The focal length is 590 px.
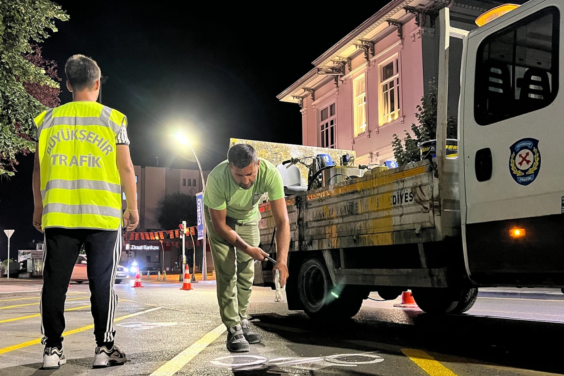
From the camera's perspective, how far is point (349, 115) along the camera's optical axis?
90.6 feet

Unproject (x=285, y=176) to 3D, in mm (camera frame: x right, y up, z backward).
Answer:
(60, 199, -10272)

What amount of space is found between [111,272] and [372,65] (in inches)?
904

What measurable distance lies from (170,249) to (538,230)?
6915cm

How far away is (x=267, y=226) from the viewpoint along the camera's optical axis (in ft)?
27.3

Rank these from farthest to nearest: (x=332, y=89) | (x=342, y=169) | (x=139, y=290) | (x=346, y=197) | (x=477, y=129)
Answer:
(x=332, y=89) → (x=139, y=290) → (x=342, y=169) → (x=346, y=197) → (x=477, y=129)

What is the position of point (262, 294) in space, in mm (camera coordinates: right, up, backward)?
(-503, -2696, -15018)

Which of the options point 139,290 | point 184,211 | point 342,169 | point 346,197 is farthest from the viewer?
point 184,211

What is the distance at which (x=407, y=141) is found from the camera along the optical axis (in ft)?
63.6

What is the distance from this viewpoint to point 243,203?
5.02 metres

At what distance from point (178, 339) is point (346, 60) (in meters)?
23.8

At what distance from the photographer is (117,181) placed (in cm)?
418

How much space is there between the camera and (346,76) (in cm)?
2796

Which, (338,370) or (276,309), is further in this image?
(276,309)

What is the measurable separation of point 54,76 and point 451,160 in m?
20.4

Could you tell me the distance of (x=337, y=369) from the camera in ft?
13.4

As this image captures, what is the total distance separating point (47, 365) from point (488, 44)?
442 cm

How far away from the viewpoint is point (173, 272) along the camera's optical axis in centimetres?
5843

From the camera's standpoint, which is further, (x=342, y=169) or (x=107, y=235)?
(x=342, y=169)

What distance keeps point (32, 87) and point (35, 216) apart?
19425 millimetres

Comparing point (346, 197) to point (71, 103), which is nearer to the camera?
point (71, 103)

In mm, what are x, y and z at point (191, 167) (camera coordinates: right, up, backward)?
(-11945, 2674, -77149)

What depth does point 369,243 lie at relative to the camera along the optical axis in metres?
6.02
